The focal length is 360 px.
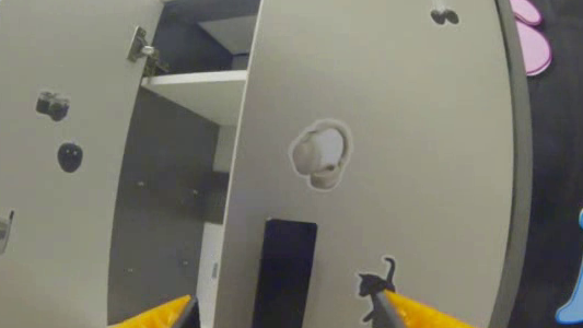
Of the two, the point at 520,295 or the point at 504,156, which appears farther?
the point at 520,295

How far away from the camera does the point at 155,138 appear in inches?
19.73

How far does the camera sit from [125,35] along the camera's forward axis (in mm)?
388

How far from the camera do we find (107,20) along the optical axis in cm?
35.5

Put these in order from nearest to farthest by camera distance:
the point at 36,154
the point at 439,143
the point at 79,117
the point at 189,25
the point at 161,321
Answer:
the point at 161,321 → the point at 439,143 → the point at 36,154 → the point at 79,117 → the point at 189,25

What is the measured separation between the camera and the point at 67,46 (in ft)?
1.014

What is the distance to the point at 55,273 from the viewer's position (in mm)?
323

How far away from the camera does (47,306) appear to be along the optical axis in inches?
12.03

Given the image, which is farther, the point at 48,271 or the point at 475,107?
the point at 48,271

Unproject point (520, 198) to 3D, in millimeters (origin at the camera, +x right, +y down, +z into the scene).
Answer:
(208, 37, 270)

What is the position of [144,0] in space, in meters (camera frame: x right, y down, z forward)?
(-0.202, -0.255, 0.405)

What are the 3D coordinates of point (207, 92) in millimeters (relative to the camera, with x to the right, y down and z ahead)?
(-119, -115, 478)

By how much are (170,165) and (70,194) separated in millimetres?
211

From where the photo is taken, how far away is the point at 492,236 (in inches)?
10.49

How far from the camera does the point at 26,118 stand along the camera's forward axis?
279 millimetres

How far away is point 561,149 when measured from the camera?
541 millimetres

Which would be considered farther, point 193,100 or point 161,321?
point 193,100

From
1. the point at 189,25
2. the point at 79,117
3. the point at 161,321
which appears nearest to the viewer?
the point at 161,321

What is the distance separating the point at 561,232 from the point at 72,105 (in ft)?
2.762

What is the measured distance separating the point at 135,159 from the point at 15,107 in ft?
0.694

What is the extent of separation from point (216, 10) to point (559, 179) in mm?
711

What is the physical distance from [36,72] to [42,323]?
32.0 centimetres

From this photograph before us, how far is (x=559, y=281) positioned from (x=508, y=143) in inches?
20.66
